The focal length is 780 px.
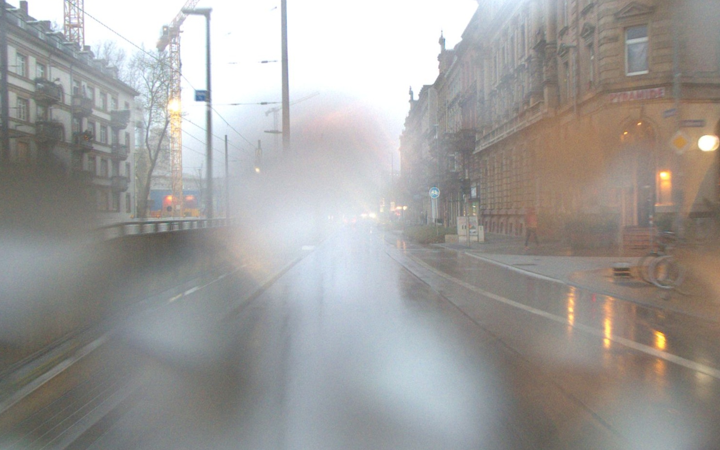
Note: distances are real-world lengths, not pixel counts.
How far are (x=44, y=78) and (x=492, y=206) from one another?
36.4 metres

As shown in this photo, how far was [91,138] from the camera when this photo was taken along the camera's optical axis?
7166 centimetres

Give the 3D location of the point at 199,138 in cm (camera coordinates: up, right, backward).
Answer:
(152, -296, -1439)

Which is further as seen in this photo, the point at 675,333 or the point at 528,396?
the point at 675,333

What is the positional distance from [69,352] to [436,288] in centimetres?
4010

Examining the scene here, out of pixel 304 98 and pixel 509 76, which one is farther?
pixel 509 76

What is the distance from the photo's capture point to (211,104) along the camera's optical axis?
14298mm

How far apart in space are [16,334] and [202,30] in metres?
9.54

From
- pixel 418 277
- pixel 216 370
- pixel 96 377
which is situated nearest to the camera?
pixel 96 377

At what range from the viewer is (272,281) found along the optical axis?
1668 centimetres

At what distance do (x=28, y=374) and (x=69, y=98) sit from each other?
2672 inches

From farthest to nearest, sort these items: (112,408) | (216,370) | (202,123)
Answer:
(202,123), (216,370), (112,408)

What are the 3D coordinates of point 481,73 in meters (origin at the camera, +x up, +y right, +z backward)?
(12.08, 10.16, -64.65)

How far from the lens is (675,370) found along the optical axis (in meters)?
17.2

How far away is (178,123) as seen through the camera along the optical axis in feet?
46.8

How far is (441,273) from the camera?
4601cm

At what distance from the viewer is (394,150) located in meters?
46.2

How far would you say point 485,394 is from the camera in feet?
21.9

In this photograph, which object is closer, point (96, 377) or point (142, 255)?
point (96, 377)

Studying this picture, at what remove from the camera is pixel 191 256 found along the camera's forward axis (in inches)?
449

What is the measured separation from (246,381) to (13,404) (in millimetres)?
2240

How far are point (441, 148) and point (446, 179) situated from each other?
1886 mm

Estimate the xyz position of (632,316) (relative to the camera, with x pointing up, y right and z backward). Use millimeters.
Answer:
(-2082, 6486, -18466)
